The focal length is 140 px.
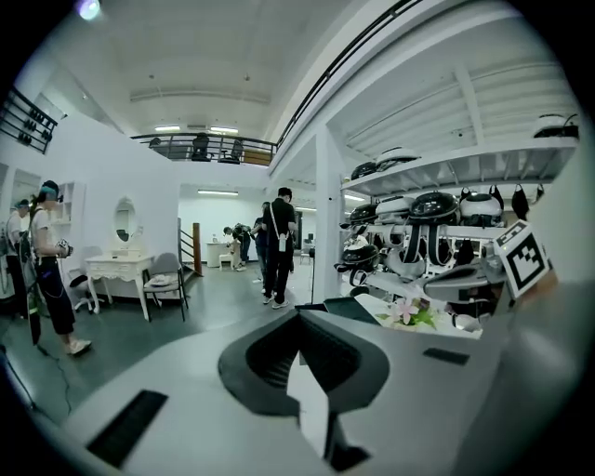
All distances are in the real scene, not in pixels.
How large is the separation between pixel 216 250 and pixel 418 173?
15.385 ft

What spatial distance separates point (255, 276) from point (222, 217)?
2358mm

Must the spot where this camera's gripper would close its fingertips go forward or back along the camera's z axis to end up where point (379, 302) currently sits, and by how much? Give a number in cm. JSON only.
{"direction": "forward", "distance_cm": 53.3}

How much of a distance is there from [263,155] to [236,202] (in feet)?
5.771

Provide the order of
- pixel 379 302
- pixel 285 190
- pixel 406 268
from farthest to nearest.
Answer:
pixel 285 190
pixel 406 268
pixel 379 302

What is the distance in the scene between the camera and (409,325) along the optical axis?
1.034 feet

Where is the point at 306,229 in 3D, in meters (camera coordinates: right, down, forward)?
(0.429, -0.441, 6.140)

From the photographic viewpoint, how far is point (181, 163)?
2.735 m

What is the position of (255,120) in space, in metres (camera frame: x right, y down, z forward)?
(-1.866, -5.376, 5.088)

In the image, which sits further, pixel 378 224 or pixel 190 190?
pixel 190 190

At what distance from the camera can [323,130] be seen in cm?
137.2

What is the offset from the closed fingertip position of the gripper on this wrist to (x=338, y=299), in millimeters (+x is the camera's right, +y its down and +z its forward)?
(171, 203, 443)

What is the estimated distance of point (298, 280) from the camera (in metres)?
3.292

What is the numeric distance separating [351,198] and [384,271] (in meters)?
3.277

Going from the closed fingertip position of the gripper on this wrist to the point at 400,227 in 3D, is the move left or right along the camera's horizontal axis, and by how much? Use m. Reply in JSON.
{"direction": "right", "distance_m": 0.685}

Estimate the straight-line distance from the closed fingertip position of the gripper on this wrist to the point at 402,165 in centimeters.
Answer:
112.0

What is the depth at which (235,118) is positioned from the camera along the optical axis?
484.3 centimetres

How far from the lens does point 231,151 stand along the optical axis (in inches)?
134.97

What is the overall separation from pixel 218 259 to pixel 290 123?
4.313m

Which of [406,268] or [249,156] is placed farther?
[249,156]

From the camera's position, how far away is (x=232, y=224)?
173.79 inches

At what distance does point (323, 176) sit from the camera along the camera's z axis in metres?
1.422

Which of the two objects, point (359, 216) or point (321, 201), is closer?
point (359, 216)

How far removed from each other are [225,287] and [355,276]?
2.489 m

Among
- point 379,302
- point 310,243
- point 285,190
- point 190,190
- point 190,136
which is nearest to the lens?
point 379,302

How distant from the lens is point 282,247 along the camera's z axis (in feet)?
5.559

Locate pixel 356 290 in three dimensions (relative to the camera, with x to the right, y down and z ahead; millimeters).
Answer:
(585, 503, 1266)
